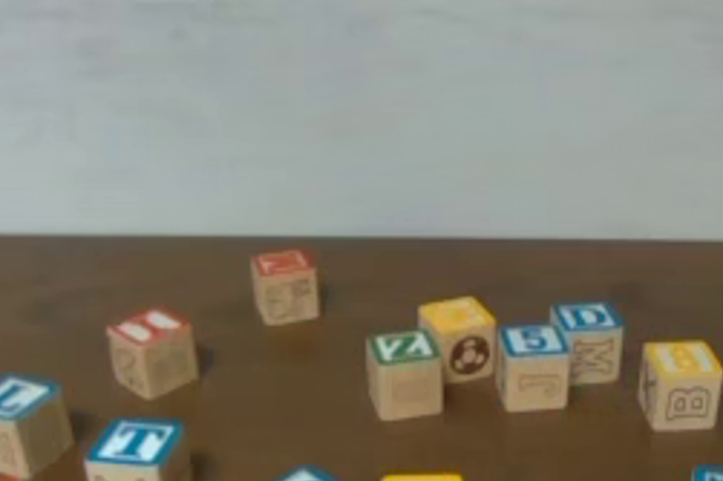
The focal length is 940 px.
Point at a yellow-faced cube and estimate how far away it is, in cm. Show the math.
Location: (678, 381)
Edge pixels: (681, 341), (681, 427)
Span in the image = 427 − 341 = 86 px
Actual span ≈ 4.1 cm
Distance = focal length × actual span / span in the image = 940 × 4.1 / 86 = 44.8 cm
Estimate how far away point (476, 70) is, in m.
0.575
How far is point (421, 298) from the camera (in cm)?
55.0
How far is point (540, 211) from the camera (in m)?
0.623
